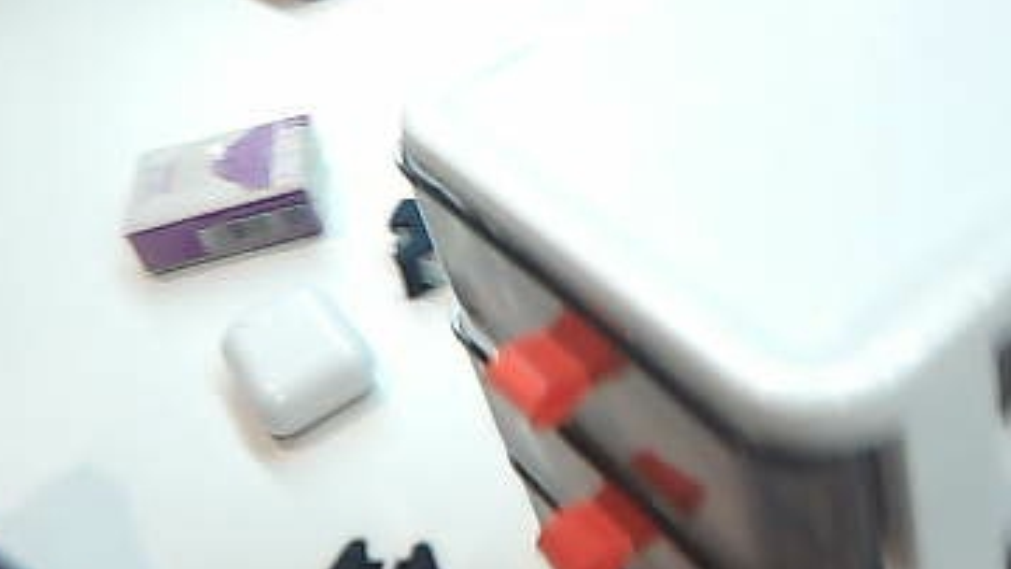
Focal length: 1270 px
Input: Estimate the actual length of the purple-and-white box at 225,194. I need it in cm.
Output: 7.5 cm
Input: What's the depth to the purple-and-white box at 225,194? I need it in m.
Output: 0.504 m
